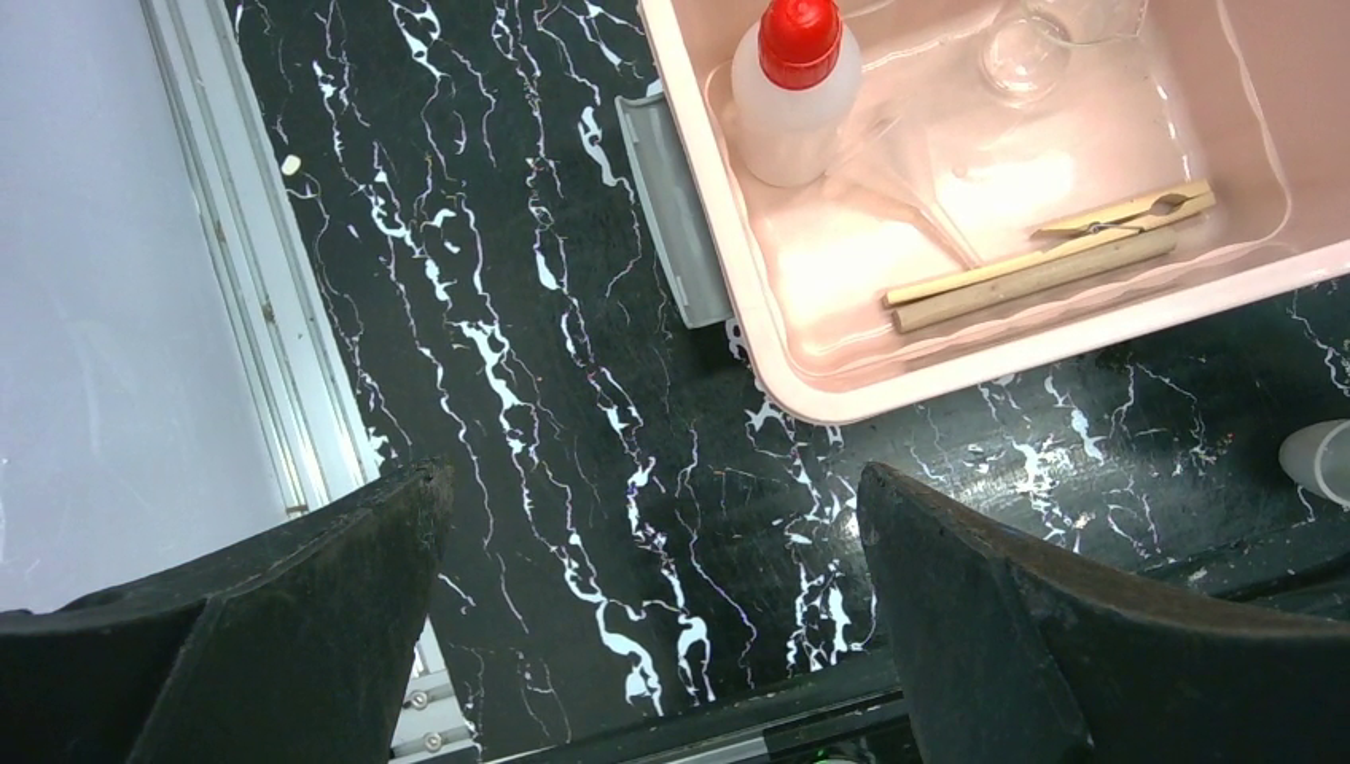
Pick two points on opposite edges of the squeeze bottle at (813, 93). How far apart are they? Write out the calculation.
True size ≈ 5.5 cm
Edges: (733, 93), (857, 93)
Size in the image = 857 - 733 = 124 px
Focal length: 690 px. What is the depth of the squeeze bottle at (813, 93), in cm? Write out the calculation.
Distance = focal length × true size / size in the image = 690 × 5.5 / 124 = 30.6 cm
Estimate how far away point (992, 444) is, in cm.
39.4
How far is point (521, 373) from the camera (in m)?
0.432
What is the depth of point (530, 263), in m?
0.431
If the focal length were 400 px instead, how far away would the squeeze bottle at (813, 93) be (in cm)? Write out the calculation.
Distance = focal length × true size / size in the image = 400 × 5.5 / 124 = 17.7 cm
